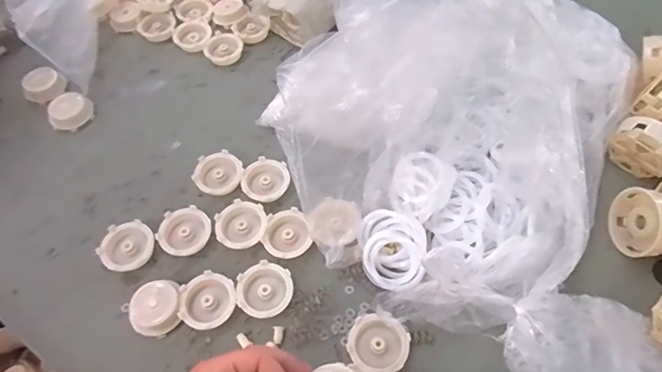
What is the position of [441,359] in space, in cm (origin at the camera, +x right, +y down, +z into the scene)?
(10.2, 16.0, 41.7)

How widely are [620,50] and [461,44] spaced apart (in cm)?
22.6

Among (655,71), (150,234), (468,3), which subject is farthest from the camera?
(655,71)

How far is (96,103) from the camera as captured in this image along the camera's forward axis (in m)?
0.595

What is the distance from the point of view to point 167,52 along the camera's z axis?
0.650 metres

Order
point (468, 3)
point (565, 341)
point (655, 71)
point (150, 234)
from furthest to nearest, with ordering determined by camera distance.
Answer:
point (655, 71) → point (150, 234) → point (468, 3) → point (565, 341)

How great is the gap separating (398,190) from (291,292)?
0.149 meters

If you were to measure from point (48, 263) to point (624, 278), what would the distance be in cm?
59.0

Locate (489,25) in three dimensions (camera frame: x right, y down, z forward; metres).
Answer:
(0.155, -0.158, 0.444)

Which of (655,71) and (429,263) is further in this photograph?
(655,71)

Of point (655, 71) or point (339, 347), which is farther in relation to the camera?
point (655, 71)

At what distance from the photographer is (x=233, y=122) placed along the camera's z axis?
57.7 cm

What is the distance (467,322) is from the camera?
1.372 feet

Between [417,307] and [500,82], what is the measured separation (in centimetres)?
24.7

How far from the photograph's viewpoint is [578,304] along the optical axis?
424 millimetres

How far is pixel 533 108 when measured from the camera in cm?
46.0

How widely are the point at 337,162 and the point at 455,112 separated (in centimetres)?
14.3

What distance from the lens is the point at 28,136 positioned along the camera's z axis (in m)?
0.566

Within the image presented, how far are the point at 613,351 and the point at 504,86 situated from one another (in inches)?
10.45

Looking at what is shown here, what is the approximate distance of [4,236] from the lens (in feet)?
1.610

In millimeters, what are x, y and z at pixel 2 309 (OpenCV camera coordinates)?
(-331, 125, 454)

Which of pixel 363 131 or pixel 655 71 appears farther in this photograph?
pixel 655 71

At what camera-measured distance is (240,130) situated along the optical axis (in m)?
0.570
